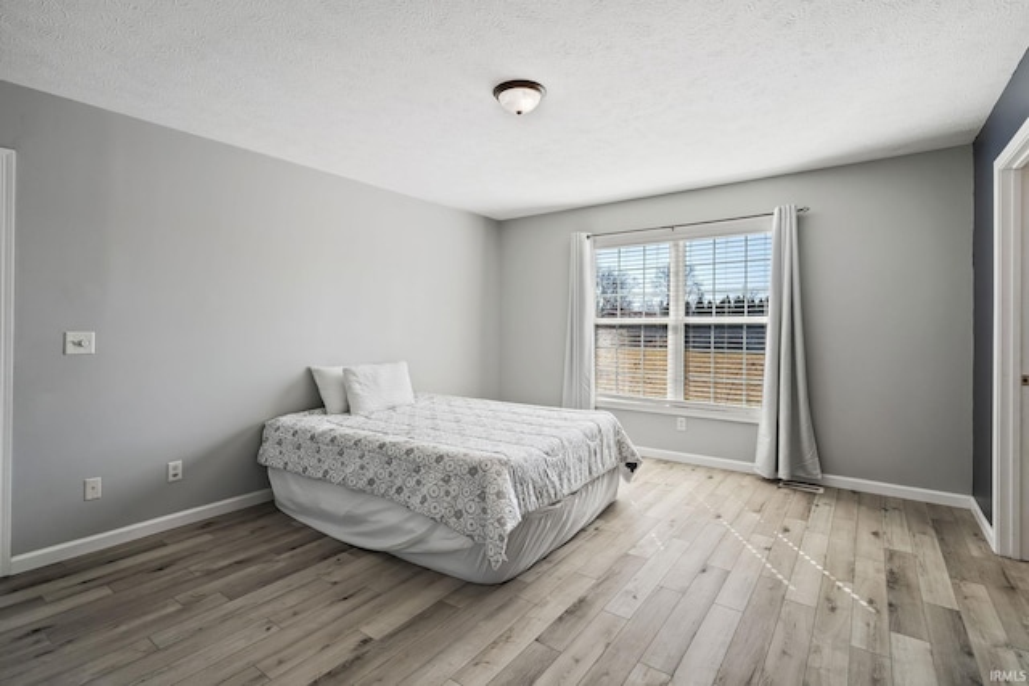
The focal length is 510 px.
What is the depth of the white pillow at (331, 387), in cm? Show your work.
Opposite edges: (329, 366), (329, 414)
Physical size ≈ 35.3 cm
Apparent size = 414 - 366 = 48 px
Distance = focal length * physical size / apparent size = 510 * 35.3 / 48 = 375.1 cm
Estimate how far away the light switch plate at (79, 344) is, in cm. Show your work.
Opposite edges: (63, 342), (95, 342)
Physical size ≈ 17.4 cm
Apparent size = 95 - 63 = 32 px
Distance = focal length * physical size / apparent size = 510 * 17.4 / 32 = 277.3 cm
